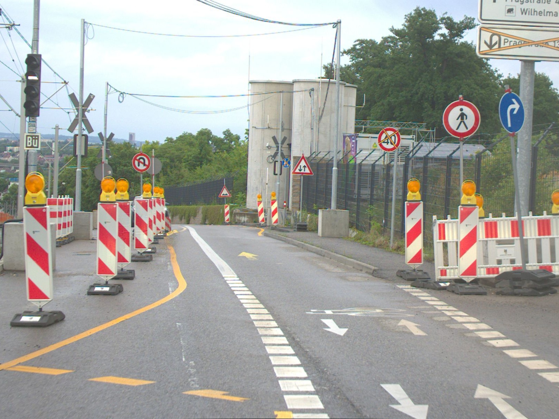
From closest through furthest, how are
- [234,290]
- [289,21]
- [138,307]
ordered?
[138,307] → [234,290] → [289,21]

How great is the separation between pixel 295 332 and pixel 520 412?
4664 mm

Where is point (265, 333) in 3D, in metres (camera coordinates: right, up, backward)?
(-0.15, -1.27, -12.25)

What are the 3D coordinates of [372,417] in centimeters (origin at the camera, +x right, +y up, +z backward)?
(61, -137, -793)

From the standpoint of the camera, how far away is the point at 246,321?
13.3 metres

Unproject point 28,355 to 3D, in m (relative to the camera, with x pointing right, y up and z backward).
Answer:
(-2.21, -1.28, -10.55)

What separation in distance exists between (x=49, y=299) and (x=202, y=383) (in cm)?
436

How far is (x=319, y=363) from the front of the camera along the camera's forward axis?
34.0ft

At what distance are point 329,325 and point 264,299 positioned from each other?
3.15m

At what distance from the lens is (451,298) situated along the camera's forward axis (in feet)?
54.4

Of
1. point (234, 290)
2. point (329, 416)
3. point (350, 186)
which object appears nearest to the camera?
point (329, 416)

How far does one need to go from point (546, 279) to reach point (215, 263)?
7.27 metres

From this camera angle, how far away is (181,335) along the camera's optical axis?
40.0ft

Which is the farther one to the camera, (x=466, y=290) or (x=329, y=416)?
(x=466, y=290)

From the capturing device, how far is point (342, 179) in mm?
42562

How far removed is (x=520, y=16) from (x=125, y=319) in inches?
346

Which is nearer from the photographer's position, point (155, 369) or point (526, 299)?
point (155, 369)

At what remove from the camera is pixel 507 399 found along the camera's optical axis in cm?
863

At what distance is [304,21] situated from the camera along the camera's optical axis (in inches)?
1329

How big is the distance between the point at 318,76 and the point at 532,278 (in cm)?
5603

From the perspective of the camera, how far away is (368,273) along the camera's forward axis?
20.2 meters

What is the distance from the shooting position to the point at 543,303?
16.1 meters

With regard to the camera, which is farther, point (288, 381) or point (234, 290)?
point (234, 290)
